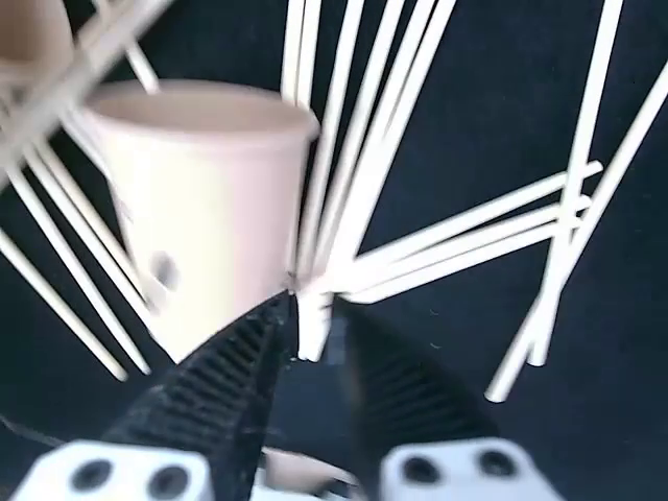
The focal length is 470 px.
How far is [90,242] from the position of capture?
0.227m

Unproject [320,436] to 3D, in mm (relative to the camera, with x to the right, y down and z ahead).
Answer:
(-4, 108, 268)

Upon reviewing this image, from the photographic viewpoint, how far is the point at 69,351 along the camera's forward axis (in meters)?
0.256

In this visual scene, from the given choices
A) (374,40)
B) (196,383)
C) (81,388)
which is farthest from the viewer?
(81,388)

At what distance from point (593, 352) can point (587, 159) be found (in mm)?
100

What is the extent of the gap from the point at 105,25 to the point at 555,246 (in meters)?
0.212

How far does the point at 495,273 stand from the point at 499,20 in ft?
0.358

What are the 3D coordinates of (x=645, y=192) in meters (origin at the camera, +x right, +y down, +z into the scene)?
(0.136, -0.023, 0.204)

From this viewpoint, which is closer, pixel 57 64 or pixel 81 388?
pixel 57 64

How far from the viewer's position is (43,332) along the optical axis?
252mm

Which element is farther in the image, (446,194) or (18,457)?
(18,457)

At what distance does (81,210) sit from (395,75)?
15.4cm

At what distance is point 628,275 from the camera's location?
0.220m

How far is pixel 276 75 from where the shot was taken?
195mm

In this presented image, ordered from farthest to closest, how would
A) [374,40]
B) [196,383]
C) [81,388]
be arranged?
1. [81,388]
2. [374,40]
3. [196,383]

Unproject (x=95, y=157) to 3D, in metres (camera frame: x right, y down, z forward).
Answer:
(-0.103, -0.039, 0.211)

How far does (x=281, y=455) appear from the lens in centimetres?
27.2

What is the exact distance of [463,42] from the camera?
18.6cm

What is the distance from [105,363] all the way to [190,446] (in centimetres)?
20.0

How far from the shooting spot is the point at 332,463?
0.275 m

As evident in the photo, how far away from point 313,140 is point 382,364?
122mm

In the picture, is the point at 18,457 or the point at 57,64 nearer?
the point at 57,64

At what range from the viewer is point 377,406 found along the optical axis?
93 millimetres
